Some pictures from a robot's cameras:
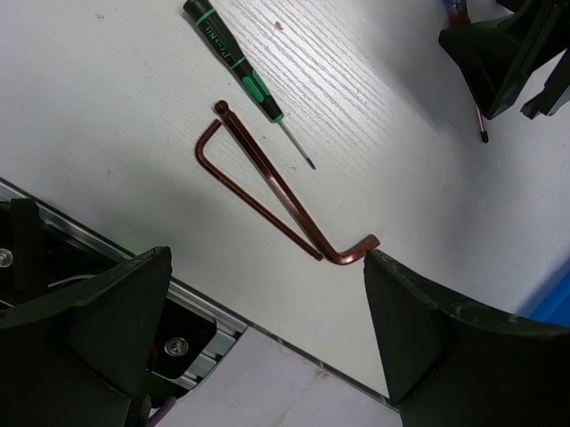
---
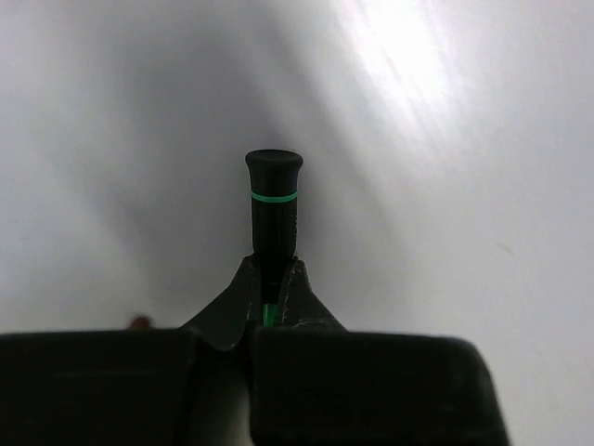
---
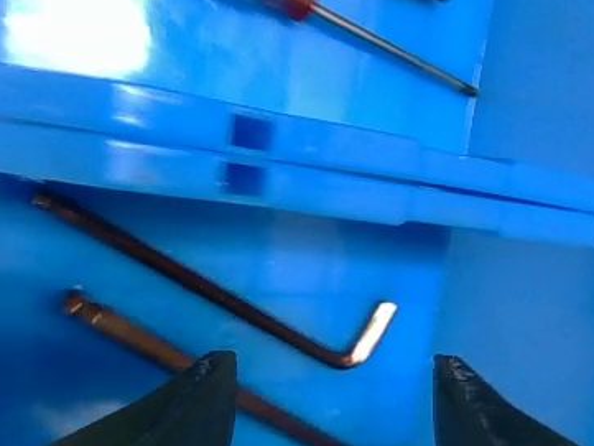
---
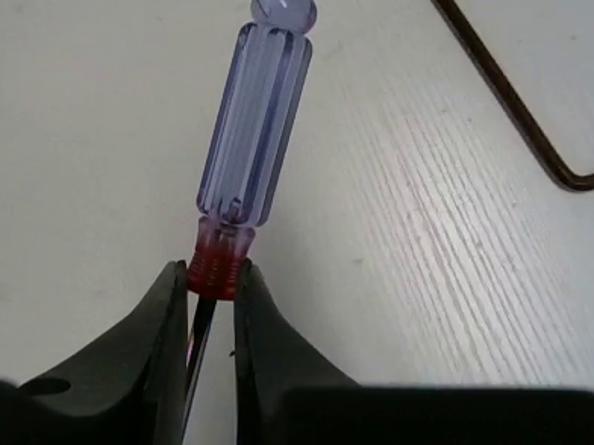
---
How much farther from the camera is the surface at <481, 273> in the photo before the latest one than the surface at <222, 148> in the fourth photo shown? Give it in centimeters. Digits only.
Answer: 15.7
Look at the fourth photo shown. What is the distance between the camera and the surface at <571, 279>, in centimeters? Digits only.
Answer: 31.0
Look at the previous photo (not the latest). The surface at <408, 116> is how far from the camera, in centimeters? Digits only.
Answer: 29.9
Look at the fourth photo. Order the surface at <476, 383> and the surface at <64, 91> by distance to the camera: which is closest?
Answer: surface at <476, 383>
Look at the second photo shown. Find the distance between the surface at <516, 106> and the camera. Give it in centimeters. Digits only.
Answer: 12.5
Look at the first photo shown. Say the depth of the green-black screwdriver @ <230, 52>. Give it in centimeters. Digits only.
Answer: 23.7
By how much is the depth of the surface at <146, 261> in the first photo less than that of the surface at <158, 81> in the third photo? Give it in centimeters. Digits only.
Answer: 12.3
